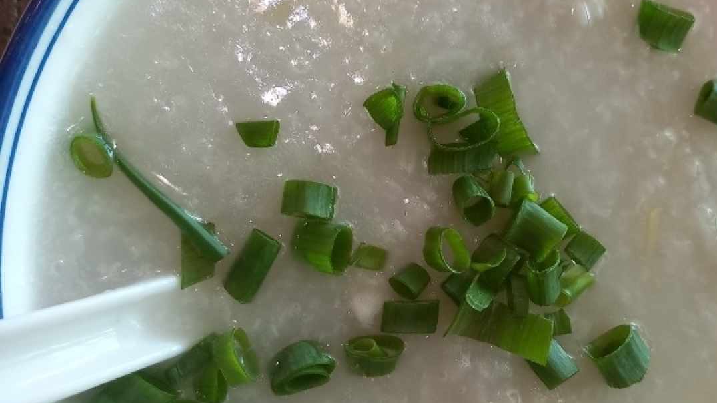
Measured along its longest side, the sliced scallion piece at pixel (x=163, y=200) is about 0.039 meters.
In this image, the depth of the sliced scallion piece at pixel (x=163, y=200) is roughly 0.245 meters.
